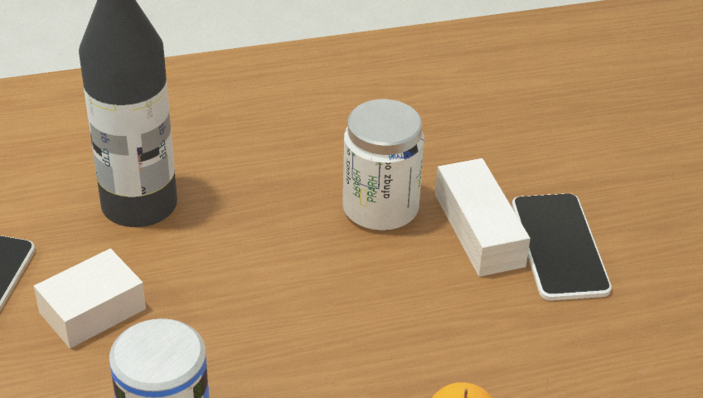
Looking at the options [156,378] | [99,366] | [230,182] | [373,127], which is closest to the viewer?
[156,378]

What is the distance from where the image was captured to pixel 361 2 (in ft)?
8.89

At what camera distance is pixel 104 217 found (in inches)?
49.62

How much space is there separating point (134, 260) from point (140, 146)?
0.368 ft

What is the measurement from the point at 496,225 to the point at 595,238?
0.373 ft

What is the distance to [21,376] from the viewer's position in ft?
3.63

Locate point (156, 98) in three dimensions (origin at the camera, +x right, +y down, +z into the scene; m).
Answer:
(-0.178, -0.092, 1.166)

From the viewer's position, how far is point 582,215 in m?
1.27

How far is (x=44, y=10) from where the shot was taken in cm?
266.1

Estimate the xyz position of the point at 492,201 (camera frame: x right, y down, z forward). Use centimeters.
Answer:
(13.6, 0.2, 123.3)

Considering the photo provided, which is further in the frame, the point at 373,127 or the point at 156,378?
the point at 373,127

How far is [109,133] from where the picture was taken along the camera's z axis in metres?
1.18

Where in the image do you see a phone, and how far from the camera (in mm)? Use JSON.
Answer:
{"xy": [561, 247], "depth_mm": 1231}

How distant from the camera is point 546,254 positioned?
1.22 m

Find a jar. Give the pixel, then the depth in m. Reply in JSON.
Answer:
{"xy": [382, 164], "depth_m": 1.192}

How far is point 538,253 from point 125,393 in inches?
17.40

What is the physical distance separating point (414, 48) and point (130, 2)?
18.11 inches

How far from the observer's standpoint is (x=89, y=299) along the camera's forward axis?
44.44 inches

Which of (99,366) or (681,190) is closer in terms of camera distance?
(99,366)
